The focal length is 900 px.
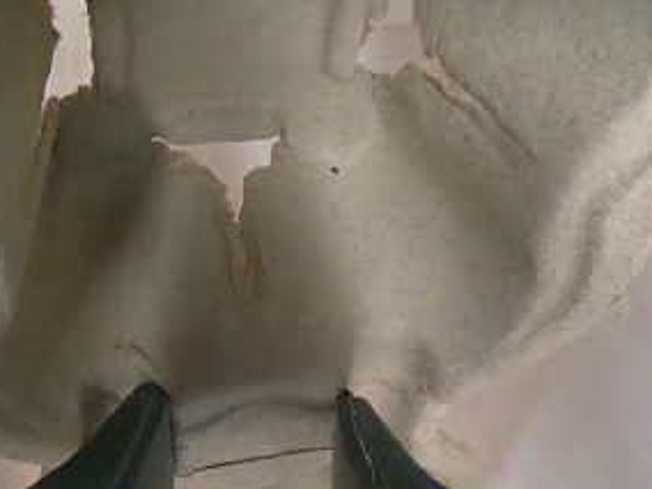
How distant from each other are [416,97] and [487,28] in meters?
0.020

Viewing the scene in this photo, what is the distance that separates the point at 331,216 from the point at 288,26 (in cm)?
3.2

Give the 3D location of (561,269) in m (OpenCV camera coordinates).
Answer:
(0.033, 0.004, 0.129)

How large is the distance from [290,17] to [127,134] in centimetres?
3.1

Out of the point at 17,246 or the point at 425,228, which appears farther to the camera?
the point at 425,228

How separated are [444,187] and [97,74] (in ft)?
0.181

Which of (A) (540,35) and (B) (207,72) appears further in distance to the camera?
(B) (207,72)

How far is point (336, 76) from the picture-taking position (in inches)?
5.62

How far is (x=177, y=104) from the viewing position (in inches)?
5.53

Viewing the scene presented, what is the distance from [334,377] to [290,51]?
5.2cm

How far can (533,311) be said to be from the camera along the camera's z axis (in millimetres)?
136

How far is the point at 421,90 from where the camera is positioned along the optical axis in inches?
5.45

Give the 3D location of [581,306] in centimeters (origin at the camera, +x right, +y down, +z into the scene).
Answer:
(3.8, 0.9, 13.6)

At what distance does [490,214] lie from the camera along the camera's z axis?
5.33 inches

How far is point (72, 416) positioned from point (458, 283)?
0.064 meters

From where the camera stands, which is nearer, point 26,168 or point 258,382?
point 26,168

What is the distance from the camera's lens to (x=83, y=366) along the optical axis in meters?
0.140

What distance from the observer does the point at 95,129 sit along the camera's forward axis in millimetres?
139

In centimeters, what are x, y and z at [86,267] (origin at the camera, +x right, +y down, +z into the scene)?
(-3.8, 0.4, 14.2)

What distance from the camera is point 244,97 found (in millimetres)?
143

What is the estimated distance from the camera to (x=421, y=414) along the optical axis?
0.158 metres
